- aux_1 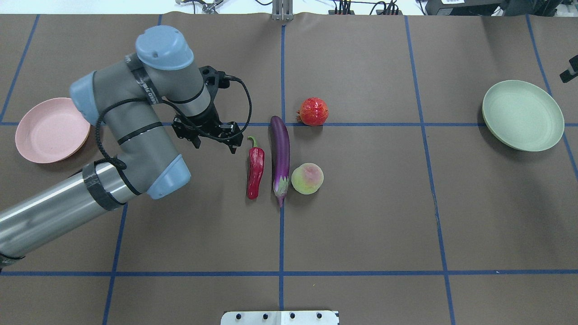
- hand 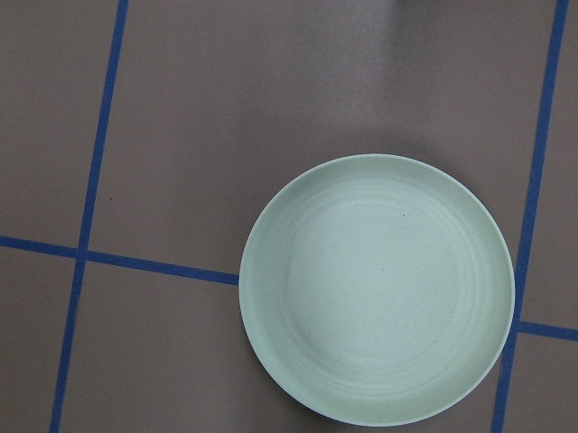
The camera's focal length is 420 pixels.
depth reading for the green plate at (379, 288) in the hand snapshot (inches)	14.8
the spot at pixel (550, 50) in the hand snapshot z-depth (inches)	14.7
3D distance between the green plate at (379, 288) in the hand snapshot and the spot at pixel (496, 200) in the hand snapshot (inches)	5.2
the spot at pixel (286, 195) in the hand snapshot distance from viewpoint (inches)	14.4
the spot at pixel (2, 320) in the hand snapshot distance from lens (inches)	16.3
